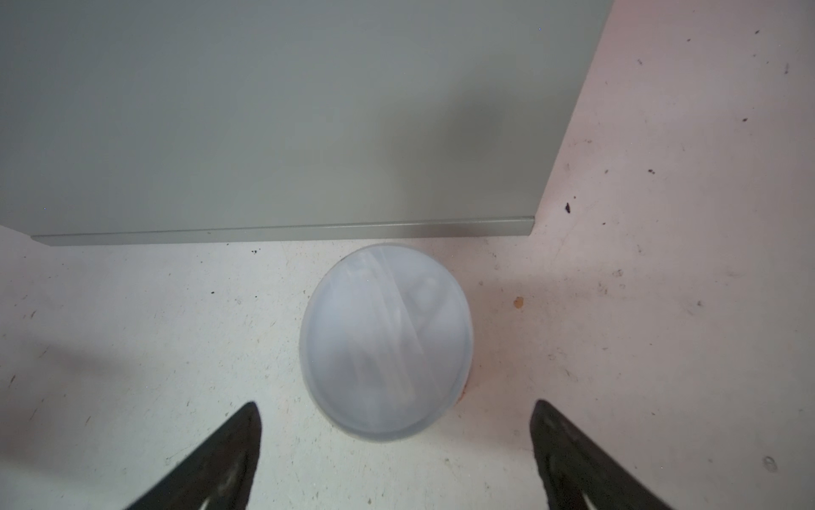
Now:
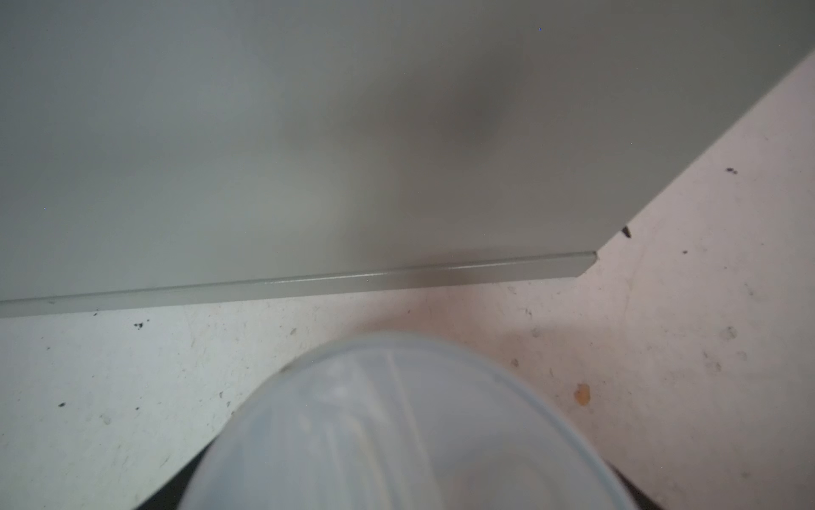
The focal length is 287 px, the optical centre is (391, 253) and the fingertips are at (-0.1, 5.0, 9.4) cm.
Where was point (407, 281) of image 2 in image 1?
[419, 232]
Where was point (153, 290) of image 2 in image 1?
[268, 228]
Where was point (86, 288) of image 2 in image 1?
[231, 224]
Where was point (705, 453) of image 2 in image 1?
[584, 336]
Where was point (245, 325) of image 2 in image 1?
[318, 254]
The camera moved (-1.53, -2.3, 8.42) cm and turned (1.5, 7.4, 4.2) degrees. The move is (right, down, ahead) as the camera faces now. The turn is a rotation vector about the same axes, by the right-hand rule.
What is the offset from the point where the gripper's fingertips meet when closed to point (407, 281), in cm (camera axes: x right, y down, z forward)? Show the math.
Match in image 1: (419, 232)
Lens distortion: small
Without the rotation = (419, 232) rotated by (-1.5, -7.4, -4.2) degrees = (381, 239)
Disparity in y = 239 − 281 = -42 px
Pixels from centre = 239 − 253 = -14 px
Depth = (focal length × move down − pixels from centre × move ahead) ÷ disparity = (287 × (-2.3) − (-14) × 8.42) ÷ (-42) = (-660.1 − (-117.88)) ÷ (-42) = -542.22 ÷ (-42) = 12.9 cm
Right of the camera = (x − centre x) × depth ÷ focal length = (407 − 391) × 12.9 ÷ 287 = 0.7 cm
Down from the camera = (y − centre y) × depth ÷ focal length = (281 − 253) × 12.9 ÷ 287 = 1.3 cm
Offset = (right, down, depth) − fingertips = (0.7, 1.3, 12.9) − (-0.1, 5.0, 9.4) = (0.8, -3.7, 3.5) cm
Would closing now pinch that exact spot? no
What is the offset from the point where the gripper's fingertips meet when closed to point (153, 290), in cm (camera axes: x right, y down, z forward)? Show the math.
Match in image 1: (268, 228)
Lens distortion: small
Without the rotation = (268, 228) rotated by (-1.5, -7.4, -4.2) degrees = (220, 245)
Disparity in x = 220 − 153 = 67 px
Pixels from centre = 220 − 391 = -171 px
Depth = (focal length × move right − pixels from centre × move ahead) ÷ disparity = (287 × (-1.53) − (-171) × 8.42) ÷ 67 = (-439.11 − (-1439.82)) ÷ 67 = 1000.71 ÷ 67 = 14.9 cm
Right of the camera = (x − centre x) × depth ÷ focal length = (153 − 391) × 14.9 ÷ 287 = -12.4 cm
Down from the camera = (y − centre y) × depth ÷ focal length = (290 − 253) × 14.9 ÷ 287 = 1.9 cm
Offset = (right, down, depth) − fingertips = (-12.4, 1.9, 14.9) − (-0.1, 5.0, 9.4) = (-12.3, -3.1, 5.5) cm
Would closing now pinch that exact spot? no
